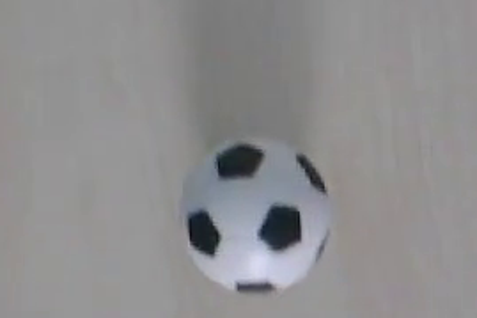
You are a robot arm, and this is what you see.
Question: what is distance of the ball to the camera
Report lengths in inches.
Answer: 7.3 in

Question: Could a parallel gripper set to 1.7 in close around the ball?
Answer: yes

